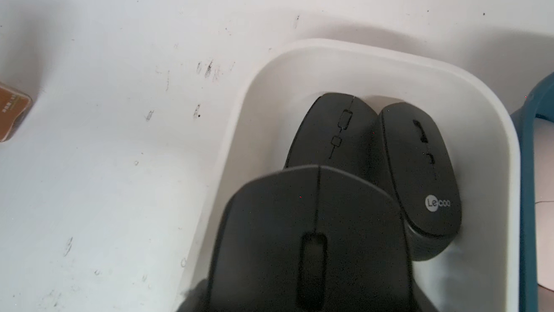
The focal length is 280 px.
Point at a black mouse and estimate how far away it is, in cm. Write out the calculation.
Location: (331, 140)
Endpoints: (298, 128), (369, 138)
Apparent span = sqrt((369 - 298)^2 + (138 - 128)^2) = 72 px
Actual span ≈ 5.0 cm
Depth = focal length * actual span / apparent span = 280 * 5.0 / 72 = 19.4 cm
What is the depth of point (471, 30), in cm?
25.3
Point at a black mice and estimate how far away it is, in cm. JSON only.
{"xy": [410, 161], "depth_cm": 17.5}
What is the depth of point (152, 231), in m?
0.214
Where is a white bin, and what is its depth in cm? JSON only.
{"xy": [468, 278], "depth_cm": 16.1}
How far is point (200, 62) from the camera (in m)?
0.254
